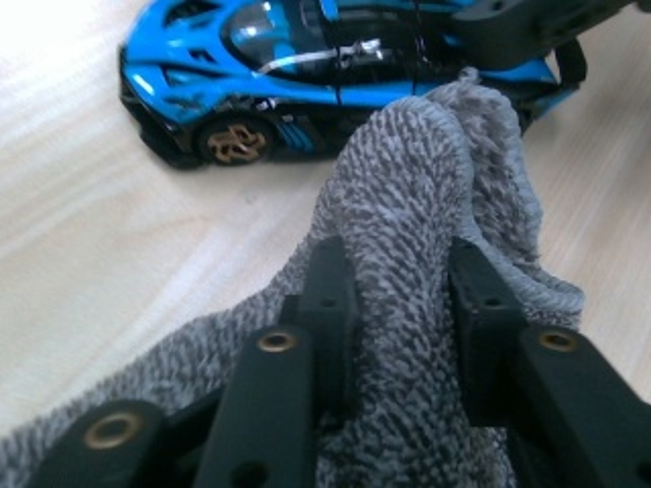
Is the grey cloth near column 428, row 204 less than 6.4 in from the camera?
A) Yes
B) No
A)
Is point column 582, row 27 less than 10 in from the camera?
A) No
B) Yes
B)
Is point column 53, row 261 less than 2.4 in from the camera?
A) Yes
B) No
B)
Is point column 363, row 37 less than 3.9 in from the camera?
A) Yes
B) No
B)
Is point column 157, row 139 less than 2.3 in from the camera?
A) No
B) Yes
A)
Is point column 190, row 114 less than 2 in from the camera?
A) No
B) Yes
A)
